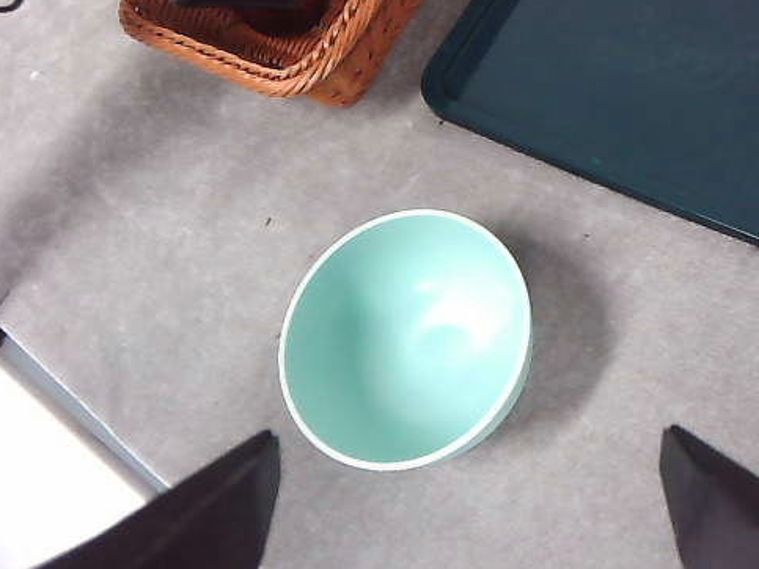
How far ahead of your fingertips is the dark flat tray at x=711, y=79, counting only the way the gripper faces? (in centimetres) 27.3cm
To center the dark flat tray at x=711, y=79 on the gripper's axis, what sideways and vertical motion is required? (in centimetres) Right: 12.3cm / up: 3.7cm
